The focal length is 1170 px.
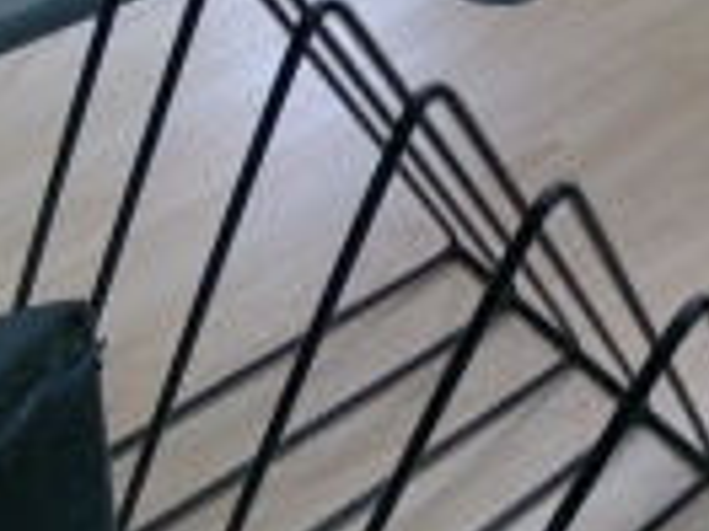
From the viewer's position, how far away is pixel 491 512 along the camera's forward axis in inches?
13.66

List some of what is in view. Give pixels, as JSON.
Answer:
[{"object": "wire rack", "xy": [416, 447]}]

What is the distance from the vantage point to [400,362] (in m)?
0.387

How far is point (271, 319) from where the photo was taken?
1.316 feet

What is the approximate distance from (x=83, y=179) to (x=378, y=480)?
0.174 metres

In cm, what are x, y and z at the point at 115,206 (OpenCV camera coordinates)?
(-8.6, -2.2, 44.1)

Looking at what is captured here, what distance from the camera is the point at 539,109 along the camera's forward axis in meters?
0.474

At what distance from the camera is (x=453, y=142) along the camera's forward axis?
1.522 ft

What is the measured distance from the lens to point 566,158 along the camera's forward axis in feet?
1.492

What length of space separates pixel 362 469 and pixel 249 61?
209 mm

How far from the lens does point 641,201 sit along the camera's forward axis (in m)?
0.437

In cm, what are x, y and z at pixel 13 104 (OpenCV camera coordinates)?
(-13.4, -6.4, 48.3)

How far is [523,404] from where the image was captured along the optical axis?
1.223 ft
